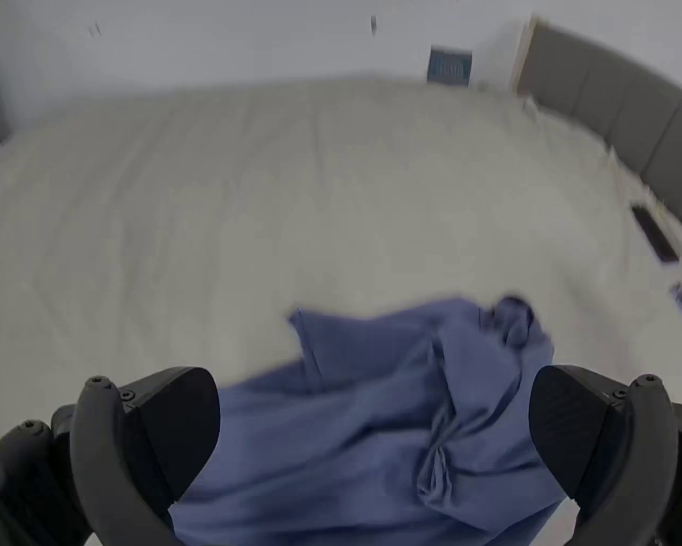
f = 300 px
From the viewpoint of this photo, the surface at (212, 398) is 9.4 centimetres away.
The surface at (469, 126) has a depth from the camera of 65.6 centimetres.
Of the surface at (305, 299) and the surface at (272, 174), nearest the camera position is the surface at (305, 299).
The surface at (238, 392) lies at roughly 26.5 centimetres from the camera.
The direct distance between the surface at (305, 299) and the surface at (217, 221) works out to 17.6 centimetres.
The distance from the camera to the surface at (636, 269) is 36.5 centimetres.
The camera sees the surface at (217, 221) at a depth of 40.0 centimetres.
